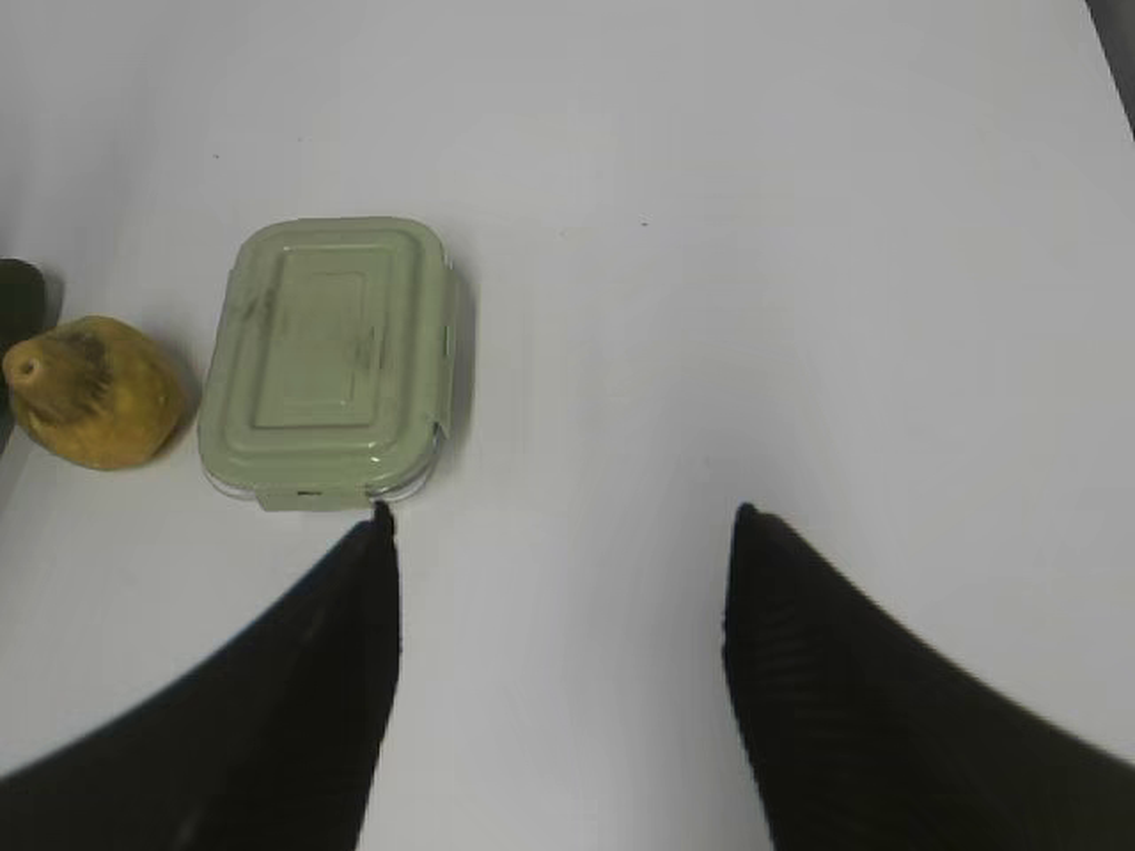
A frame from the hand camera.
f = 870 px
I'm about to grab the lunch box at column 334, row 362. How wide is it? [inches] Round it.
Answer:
approximately 4 inches
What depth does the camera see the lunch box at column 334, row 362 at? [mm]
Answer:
approximately 384 millimeters
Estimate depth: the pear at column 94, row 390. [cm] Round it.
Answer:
approximately 38 centimeters
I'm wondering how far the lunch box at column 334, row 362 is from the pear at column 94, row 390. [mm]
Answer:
approximately 102 millimeters
